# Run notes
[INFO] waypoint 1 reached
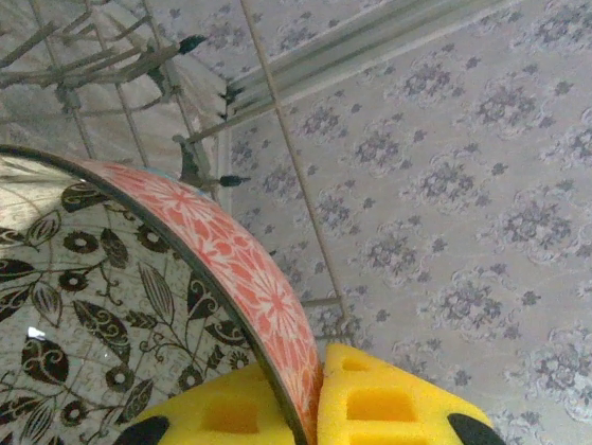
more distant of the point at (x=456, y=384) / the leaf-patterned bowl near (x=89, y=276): The point at (x=456, y=384).
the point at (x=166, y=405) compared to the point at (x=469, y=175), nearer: The point at (x=166, y=405).
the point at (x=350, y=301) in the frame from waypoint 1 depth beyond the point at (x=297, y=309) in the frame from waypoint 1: 336 millimetres.
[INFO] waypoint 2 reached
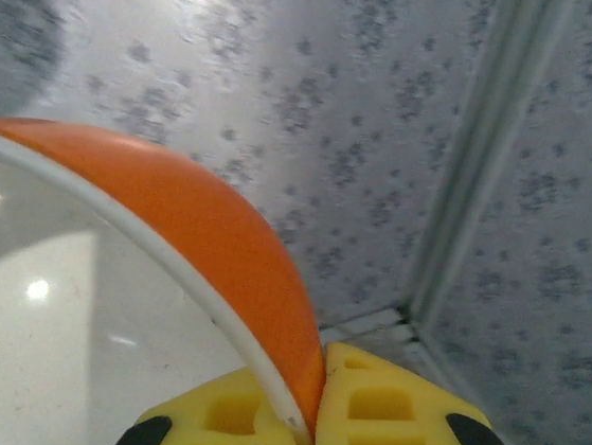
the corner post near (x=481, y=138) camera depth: 407 millimetres.
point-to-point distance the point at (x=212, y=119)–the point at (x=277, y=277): 256 millimetres.
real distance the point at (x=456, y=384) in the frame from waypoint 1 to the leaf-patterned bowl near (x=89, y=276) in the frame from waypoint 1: 319 millimetres.
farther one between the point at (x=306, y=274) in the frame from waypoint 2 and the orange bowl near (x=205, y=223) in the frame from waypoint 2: The point at (x=306, y=274) in the frame from waypoint 2.
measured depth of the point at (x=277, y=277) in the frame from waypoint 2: 75 millimetres.
